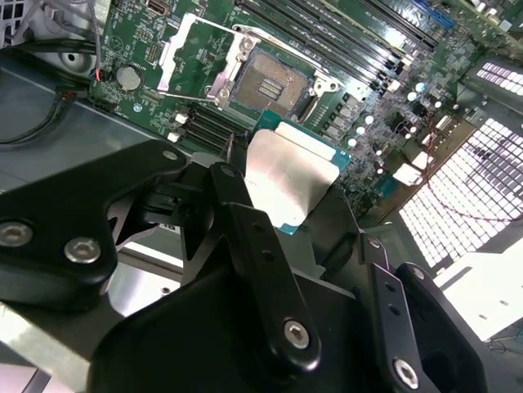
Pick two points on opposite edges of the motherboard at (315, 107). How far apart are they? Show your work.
Actual size ≈ 32.1 cm
Edge pixels: (103, 107), (454, 107)
Size in the image = 454 - 103 = 351 px
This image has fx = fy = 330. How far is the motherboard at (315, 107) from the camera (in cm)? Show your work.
Distance from the camera = focal length · actual size / size in the image = 330 · 32.1 / 351 = 30.2 cm
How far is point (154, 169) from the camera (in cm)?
9.6
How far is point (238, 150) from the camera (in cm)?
13.8
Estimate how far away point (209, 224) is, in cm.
10.5
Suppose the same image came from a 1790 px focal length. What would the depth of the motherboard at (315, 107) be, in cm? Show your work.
Distance from the camera = focal length · actual size / size in the image = 1790 · 32.1 / 351 = 163.7 cm
